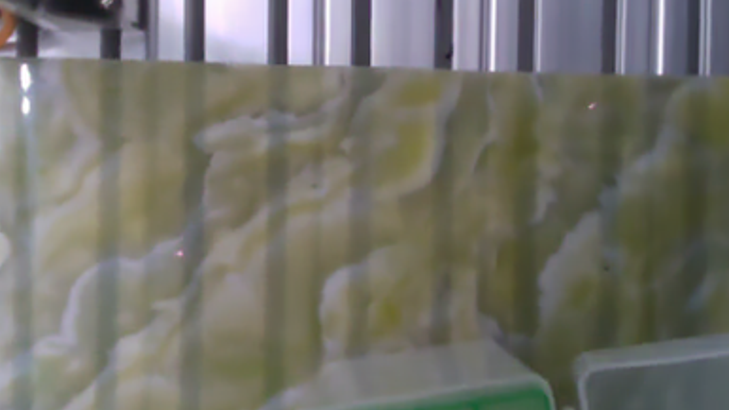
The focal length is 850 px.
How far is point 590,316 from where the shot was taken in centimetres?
40.3

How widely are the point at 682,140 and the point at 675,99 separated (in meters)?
0.020

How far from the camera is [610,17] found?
40.9 cm

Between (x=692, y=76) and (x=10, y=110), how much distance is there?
326 millimetres

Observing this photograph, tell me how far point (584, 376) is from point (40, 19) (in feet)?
0.990

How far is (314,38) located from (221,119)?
0.059 m

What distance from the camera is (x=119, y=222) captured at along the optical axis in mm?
415

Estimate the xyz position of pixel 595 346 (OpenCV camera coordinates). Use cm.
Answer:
(11.1, 6.8, 40.2)

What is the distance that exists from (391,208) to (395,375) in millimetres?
79

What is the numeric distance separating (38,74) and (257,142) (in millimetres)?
109

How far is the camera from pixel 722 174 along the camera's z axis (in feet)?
1.317

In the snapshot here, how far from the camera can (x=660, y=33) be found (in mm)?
408

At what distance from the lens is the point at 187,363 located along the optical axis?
411 millimetres

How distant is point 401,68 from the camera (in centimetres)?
41.0

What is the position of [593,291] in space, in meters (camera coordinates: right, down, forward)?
(0.110, 0.042, 0.403)

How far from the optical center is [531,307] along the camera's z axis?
40.4 cm

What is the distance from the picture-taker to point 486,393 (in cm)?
26.9

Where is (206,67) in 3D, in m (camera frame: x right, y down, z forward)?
(-0.075, -0.066, 0.415)
